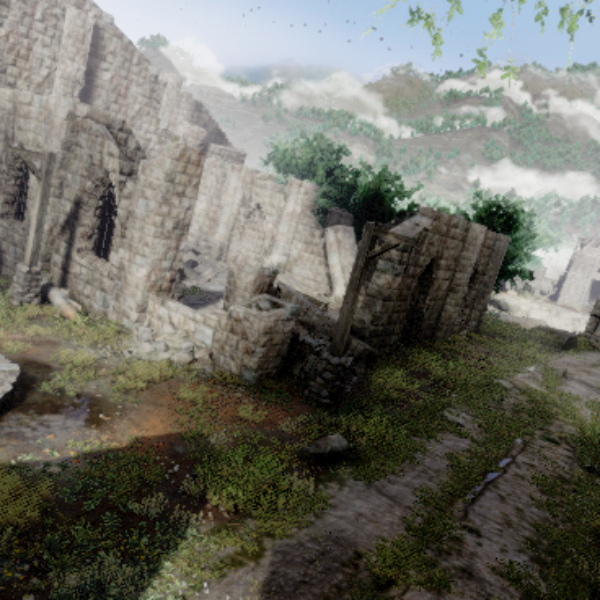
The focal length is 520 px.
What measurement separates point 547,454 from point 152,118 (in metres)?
28.5

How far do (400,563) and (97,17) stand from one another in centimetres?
2988

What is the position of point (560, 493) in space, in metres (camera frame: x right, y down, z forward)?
(5.78, 4.29, 11.50)

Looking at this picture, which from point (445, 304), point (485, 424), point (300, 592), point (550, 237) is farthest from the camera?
point (550, 237)

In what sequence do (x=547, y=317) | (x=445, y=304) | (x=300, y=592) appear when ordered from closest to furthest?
1. (x=300, y=592)
2. (x=445, y=304)
3. (x=547, y=317)

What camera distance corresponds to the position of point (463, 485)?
11.0 metres

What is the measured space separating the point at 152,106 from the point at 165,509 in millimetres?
29214

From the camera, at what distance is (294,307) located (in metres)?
13.8

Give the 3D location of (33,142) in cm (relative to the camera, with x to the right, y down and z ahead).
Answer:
(-986, -583, 1947)

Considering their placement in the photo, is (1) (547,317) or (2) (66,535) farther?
(1) (547,317)

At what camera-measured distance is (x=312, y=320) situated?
1885cm

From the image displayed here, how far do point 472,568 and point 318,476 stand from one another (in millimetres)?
3039

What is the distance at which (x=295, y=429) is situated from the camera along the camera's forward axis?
37.5ft

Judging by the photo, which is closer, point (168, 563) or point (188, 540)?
point (168, 563)

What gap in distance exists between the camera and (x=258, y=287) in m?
20.0

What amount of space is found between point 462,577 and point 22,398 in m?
8.37

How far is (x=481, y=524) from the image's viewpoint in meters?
9.57

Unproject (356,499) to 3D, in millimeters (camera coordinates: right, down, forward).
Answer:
(1003, 3529, 9179)

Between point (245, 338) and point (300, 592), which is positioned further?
point (245, 338)

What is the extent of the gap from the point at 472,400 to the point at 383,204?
2383 centimetres

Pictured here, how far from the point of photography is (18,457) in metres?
8.12

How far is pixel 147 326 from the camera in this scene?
14.8 m

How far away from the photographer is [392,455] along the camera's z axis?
11.4 m
